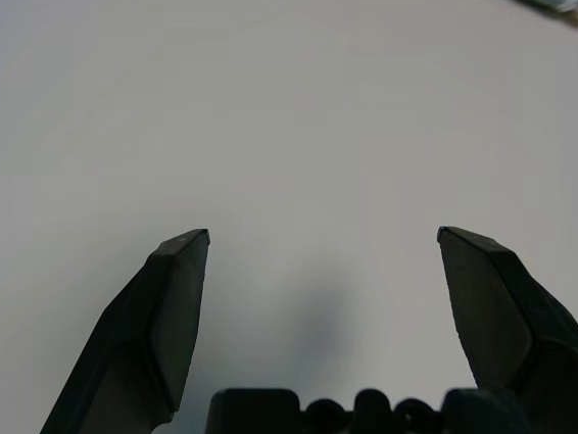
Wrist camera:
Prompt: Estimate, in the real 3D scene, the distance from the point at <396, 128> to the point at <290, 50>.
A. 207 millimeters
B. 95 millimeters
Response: B

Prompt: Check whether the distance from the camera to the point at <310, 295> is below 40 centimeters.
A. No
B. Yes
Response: B

